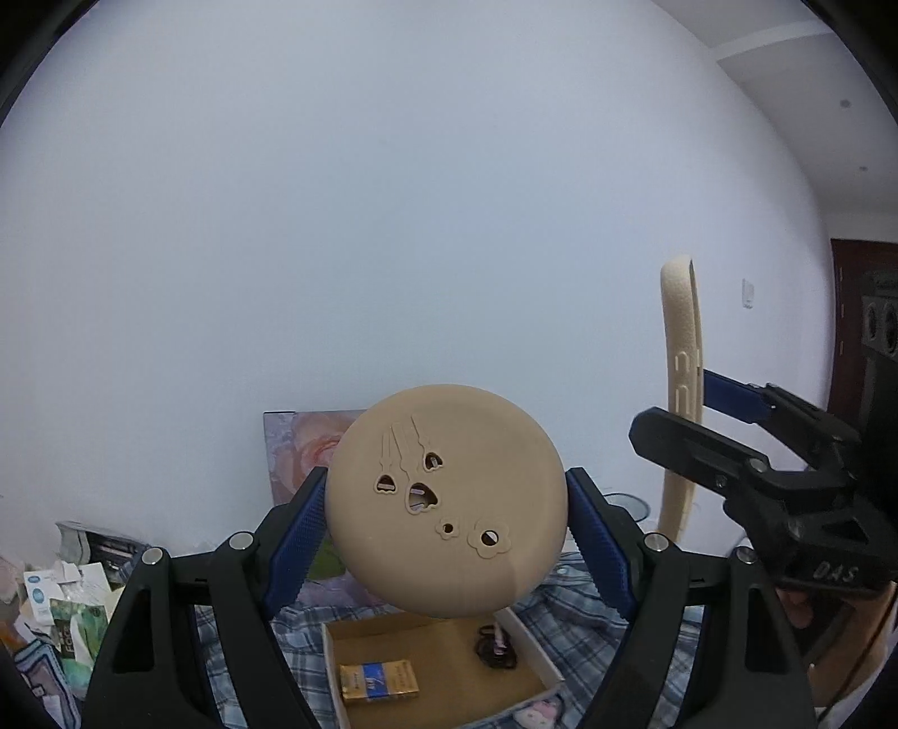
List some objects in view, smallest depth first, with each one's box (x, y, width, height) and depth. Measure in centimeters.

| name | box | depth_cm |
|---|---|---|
| black coiled cable | [475, 625, 42, 45] | 32.2 |
| blue plaid cloth | [197, 553, 505, 176] | 35.1 |

